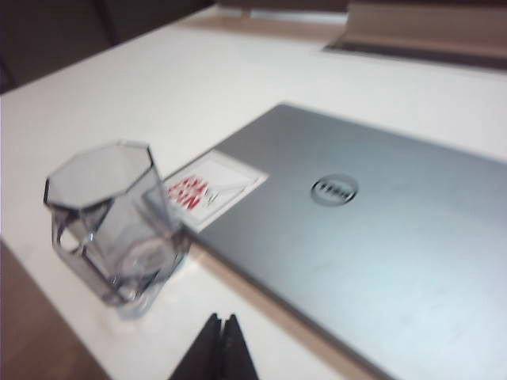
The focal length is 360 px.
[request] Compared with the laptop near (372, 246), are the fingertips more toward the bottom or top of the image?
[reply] Bottom.
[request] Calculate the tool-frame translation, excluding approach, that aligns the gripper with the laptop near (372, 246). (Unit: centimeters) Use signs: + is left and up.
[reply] (-9.2, -9.6)
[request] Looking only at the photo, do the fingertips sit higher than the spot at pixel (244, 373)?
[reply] Yep.
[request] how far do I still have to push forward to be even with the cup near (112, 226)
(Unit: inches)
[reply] 5.1
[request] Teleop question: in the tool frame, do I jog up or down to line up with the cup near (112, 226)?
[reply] down
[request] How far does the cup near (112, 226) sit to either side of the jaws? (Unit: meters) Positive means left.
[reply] +0.092
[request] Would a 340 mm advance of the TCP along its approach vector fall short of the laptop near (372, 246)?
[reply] Nope.
